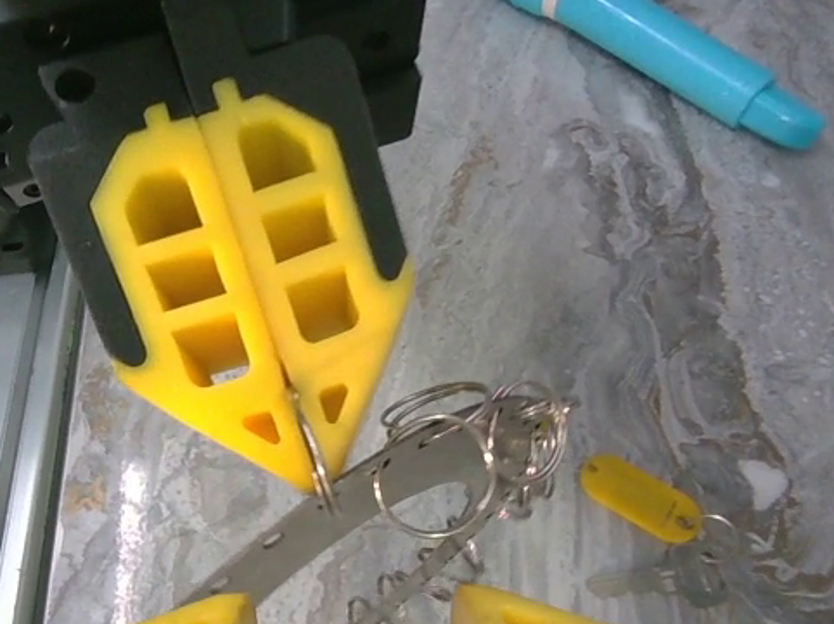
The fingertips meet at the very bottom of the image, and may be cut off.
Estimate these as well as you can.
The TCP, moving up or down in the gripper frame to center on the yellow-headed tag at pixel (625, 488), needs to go 3.5 inches down.
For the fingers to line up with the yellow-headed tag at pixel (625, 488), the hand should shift 4.4 inches to the right.
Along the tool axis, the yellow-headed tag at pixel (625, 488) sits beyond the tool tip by 6.1 inches.
